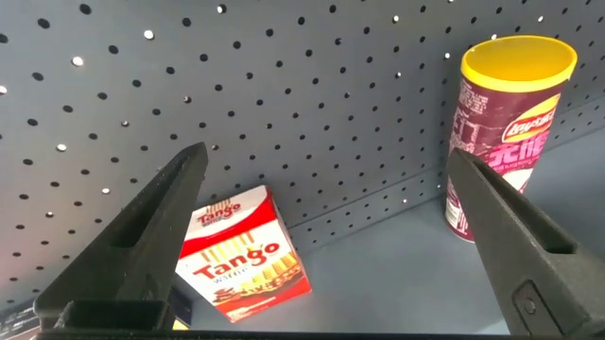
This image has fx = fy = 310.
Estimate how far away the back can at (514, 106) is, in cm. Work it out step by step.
Physical size ≈ 8.0 cm
Opposite edges: (461, 86), (552, 120)
Size in pixels = √((552 - 461)² + (120 - 86)²) = 97 px
Distance from the camera = focal length × physical size / size in pixels = 310 × 8.0 / 97 = 25.6 cm
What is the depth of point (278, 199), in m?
0.331
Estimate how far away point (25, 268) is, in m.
0.282
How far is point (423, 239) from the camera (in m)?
0.375
